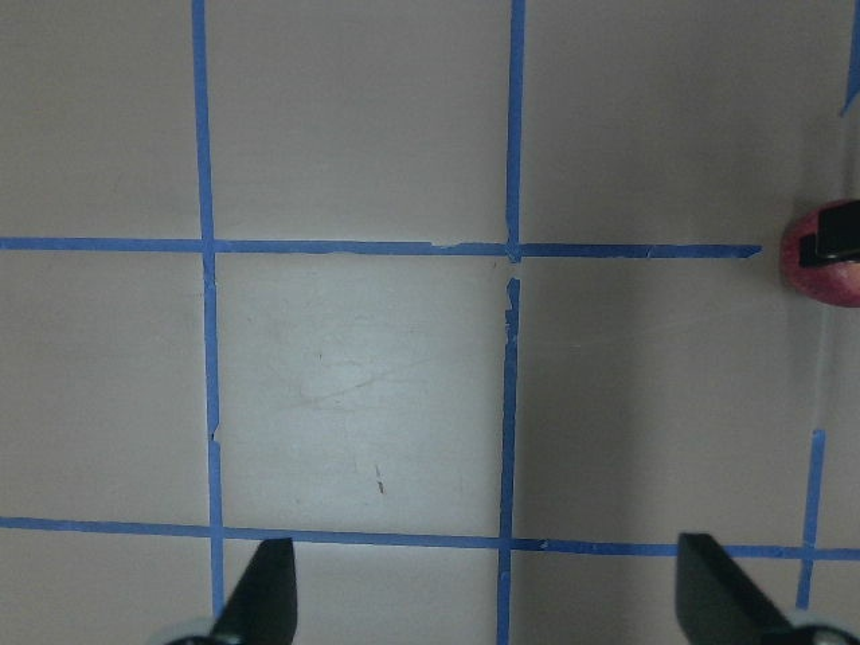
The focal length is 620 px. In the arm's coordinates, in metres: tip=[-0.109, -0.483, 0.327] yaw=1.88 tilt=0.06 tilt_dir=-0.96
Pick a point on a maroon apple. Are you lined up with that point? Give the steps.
Maroon apple: at (831, 282)
Going straight down, the gripper lands at: (475, 346)
Error right in the image ≈ 0.241 m
Error up in the image ≈ 0.051 m
Image right, in the arm's axes = (cos(yaw), sin(yaw)) = (cos(1.88), sin(1.88)) = (-0.304, 0.953)
Image up, in the arm's axes = (-sin(yaw), cos(yaw)) = (-0.953, -0.304)
Move = error right · image right + error up · image up = 0.241 · (-0.304, 0.953) + 0.051 · (-0.953, -0.304) = (-0.122, 0.214) m
Target = tip + move = (-0.109, -0.483) + (-0.122, 0.214) = (-0.231, -0.269) m
Length of the move = √((-0.122)² + 0.214²) = 0.246 m
Lined up (within 0.02 m)? 0.246 ≥ 0.02, so no
